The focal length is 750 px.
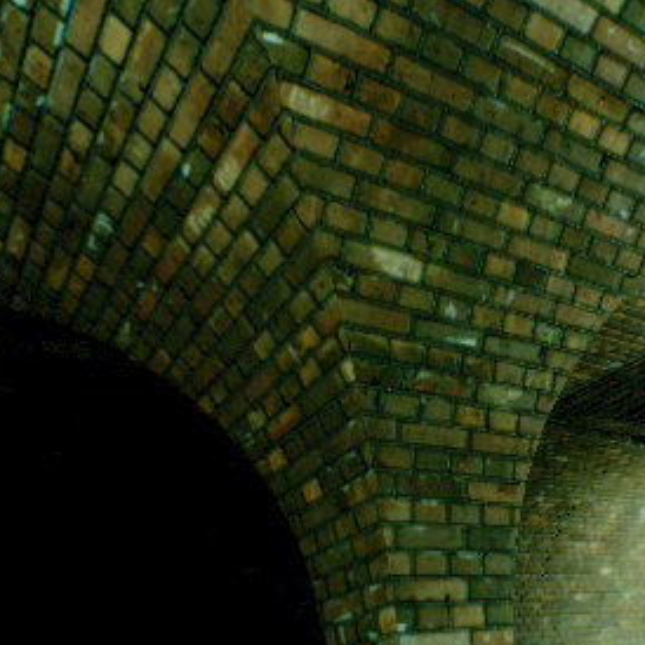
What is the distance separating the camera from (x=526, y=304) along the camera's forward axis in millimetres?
2869

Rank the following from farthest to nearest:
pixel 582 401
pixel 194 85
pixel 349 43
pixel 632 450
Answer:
pixel 632 450
pixel 582 401
pixel 194 85
pixel 349 43

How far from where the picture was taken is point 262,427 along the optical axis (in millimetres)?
3104

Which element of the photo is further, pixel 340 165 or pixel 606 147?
pixel 606 147

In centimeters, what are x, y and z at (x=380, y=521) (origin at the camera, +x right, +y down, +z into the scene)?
(20, 69, 252)

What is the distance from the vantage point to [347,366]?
2581mm

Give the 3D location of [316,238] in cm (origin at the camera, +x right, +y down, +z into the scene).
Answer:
(0, -24, 251)

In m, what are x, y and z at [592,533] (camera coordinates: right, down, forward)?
(3.42, 2.66, 8.88)

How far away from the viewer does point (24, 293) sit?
3835 mm

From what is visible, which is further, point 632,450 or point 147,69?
point 632,450

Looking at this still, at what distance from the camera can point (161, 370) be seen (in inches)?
140

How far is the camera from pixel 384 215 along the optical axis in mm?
2572

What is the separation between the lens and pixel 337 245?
2.52m

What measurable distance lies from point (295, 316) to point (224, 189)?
0.46 m

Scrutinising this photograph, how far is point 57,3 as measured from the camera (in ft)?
8.63

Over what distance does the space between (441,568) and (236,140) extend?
1.56m

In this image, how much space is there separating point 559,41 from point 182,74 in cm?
120

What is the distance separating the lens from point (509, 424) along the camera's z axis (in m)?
2.85

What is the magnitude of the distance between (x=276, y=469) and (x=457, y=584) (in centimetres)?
91

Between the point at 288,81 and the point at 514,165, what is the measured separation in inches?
33.2

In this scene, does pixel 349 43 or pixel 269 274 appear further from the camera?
pixel 269 274

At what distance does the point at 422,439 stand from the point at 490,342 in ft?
1.53

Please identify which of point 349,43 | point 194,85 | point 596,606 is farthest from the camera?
point 596,606
